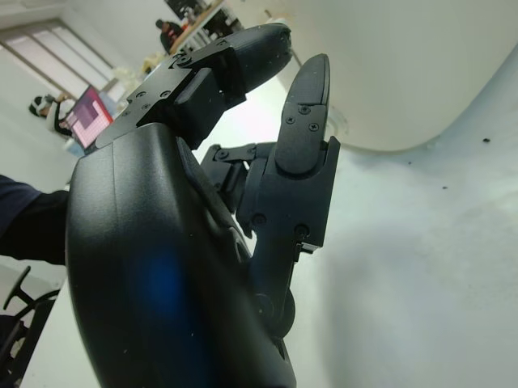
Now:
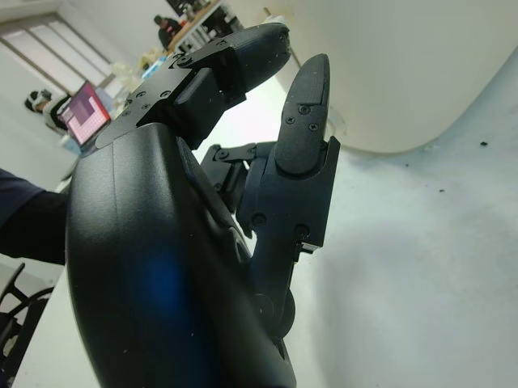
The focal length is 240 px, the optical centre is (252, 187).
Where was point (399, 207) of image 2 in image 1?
[401, 205]
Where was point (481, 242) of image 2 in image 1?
[483, 238]
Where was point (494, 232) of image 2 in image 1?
[496, 228]
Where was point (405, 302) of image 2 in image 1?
[409, 300]
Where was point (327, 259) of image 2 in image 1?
[331, 257]
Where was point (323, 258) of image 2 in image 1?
[326, 257]
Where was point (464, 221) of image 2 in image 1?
[467, 218]
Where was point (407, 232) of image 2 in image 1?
[410, 230]
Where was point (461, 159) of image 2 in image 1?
[463, 156]
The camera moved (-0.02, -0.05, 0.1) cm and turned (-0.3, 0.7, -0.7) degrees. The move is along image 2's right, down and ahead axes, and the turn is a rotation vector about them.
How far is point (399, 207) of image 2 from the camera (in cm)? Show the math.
Same point in image 1: (401, 205)
Lens distortion: small
Corrected for the turn = (401, 205) rotated by (0.3, -0.7, 0.7) degrees = (397, 205)
Parallax in x = 397 - 399 = -2 px, too small to triangulate
Depth ≈ 8.9 cm
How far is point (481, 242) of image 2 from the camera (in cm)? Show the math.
Same point in image 1: (483, 238)
Lens distortion: small
Corrected for the turn = (483, 238) rotated by (0.3, -0.7, 0.7) degrees = (477, 239)
Parallax in x = 477 - 481 = -4 px, too small to triangulate
Depth ≈ 6.9 cm
